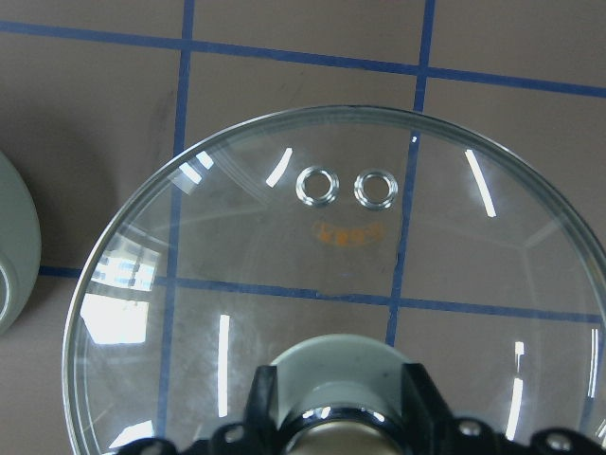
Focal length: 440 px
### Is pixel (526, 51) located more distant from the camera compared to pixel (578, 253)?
Yep

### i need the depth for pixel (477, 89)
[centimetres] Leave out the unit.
44.1

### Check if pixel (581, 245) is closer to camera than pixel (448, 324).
Yep

